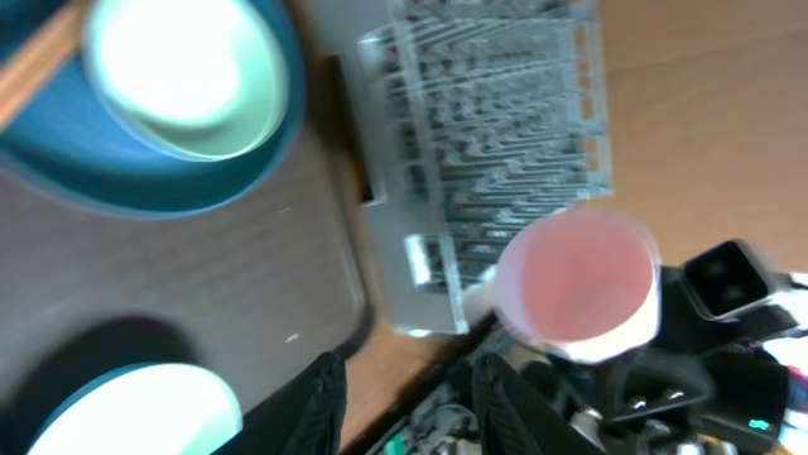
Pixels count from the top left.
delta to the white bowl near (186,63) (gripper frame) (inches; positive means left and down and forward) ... [+6.3, -2.0, +9.7]
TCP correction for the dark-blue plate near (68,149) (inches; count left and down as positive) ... [+8.4, -0.2]
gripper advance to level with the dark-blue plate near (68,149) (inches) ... 7.1
